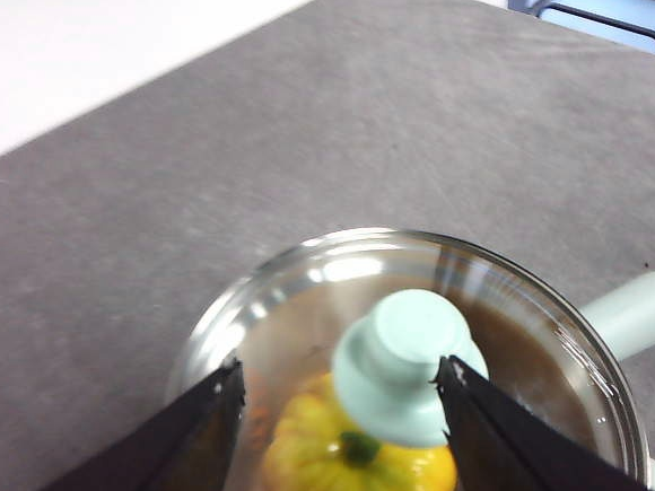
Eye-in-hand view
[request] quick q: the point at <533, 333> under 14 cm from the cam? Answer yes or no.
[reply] no
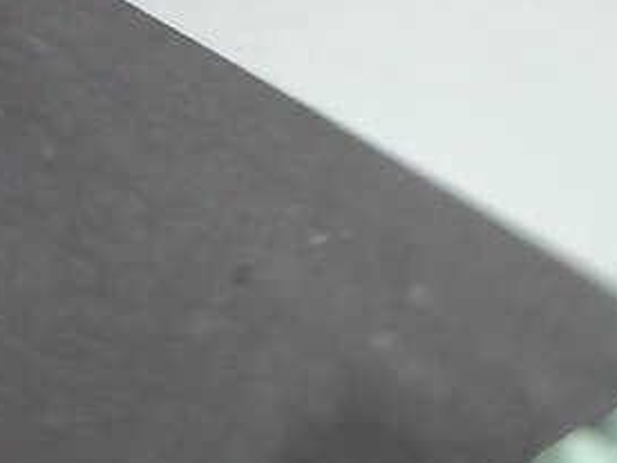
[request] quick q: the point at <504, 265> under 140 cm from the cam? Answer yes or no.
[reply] yes
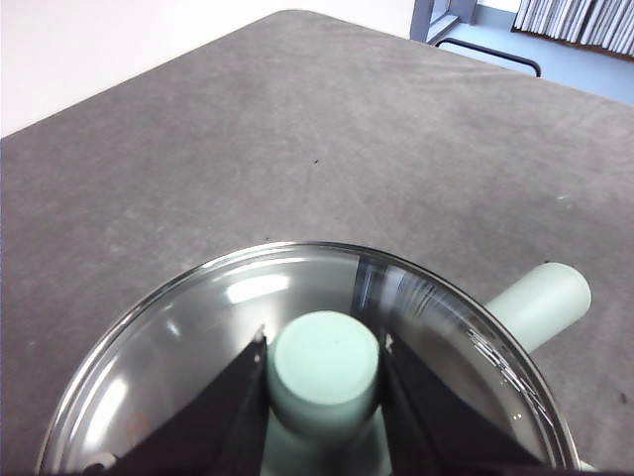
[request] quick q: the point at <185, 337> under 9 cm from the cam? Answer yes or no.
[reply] no
